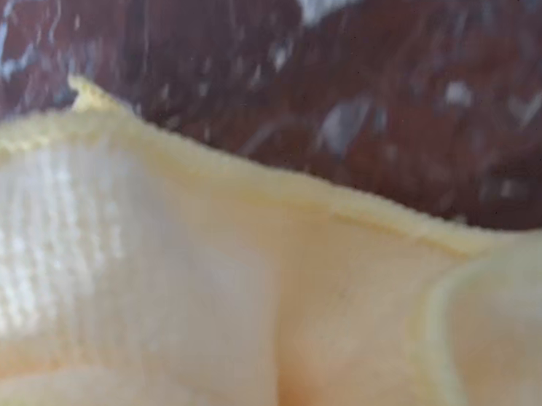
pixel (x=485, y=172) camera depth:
10 centimetres.
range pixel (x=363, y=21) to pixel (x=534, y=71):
3 centimetres.
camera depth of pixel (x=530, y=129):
10 centimetres.
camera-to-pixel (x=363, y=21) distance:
10 centimetres.
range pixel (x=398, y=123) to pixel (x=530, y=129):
2 centimetres.
